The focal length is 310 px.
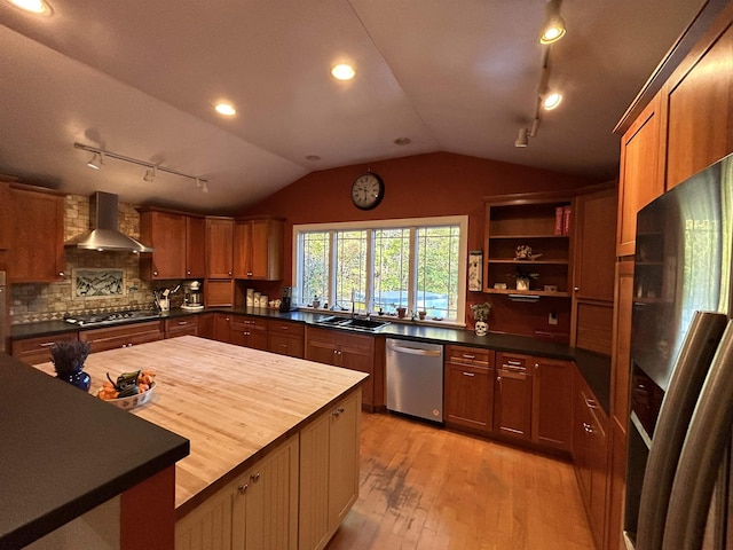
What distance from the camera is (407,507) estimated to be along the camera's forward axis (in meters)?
2.08

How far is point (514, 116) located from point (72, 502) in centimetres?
276

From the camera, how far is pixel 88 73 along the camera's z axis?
2.28 metres

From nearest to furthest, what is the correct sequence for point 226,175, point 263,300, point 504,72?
point 504,72, point 226,175, point 263,300

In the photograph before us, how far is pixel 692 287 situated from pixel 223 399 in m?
1.78

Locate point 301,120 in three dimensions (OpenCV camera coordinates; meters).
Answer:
(-0.61, -1.45, 2.94)

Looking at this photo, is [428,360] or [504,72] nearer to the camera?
[504,72]

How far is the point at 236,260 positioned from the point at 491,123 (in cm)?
410

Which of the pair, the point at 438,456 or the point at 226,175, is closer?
the point at 438,456

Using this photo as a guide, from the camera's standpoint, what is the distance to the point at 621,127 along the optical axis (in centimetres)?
144

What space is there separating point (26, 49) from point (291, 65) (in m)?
1.71

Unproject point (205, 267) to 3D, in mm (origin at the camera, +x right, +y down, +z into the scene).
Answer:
(-2504, -116, 4859)

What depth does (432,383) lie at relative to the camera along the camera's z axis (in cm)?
306

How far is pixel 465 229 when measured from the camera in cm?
353

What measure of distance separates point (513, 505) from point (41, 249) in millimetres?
4909

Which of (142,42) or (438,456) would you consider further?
(438,456)

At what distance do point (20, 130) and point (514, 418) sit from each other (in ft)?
16.2

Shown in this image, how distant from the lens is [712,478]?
0.42 m

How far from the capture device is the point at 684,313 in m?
0.61

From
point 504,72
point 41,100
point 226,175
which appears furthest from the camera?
point 226,175

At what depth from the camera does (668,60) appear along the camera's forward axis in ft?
3.31

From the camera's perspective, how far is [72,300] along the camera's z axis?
3.84 meters

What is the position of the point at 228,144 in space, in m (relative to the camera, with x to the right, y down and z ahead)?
(-1.54, -1.45, 3.49)
